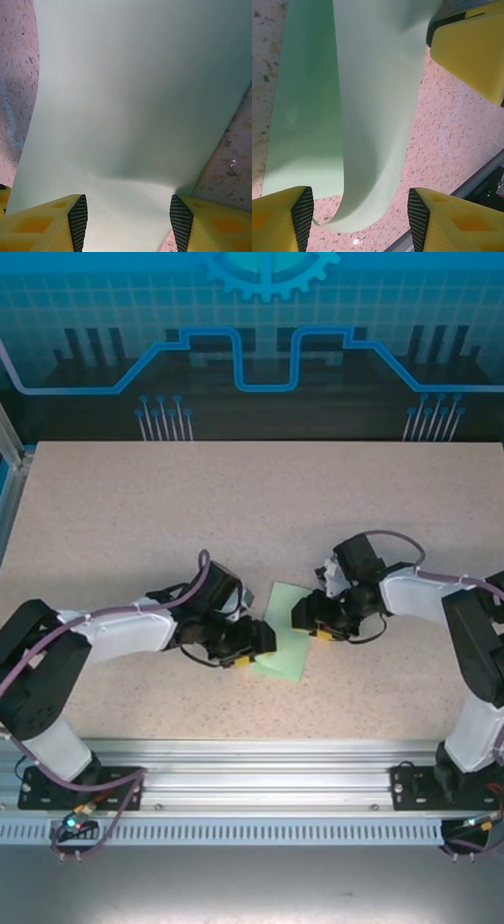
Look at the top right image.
Operator: Homework: given the wrist camera view, must the robot's hand move up or down to point directly at the sheet near (363, 93)? Return JSON.
Robot: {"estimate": "up"}
Operator: 2 cm forward along the gripper axis — would that still leave it short of the sheet near (363, 93)? Return JSON.
Robot: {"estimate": true}
Operator: what sideways move puts the gripper in line with the sheet near (363, 93), in centimeters? Return JSON. Use signs: + is right.
Robot: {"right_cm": 0.1}
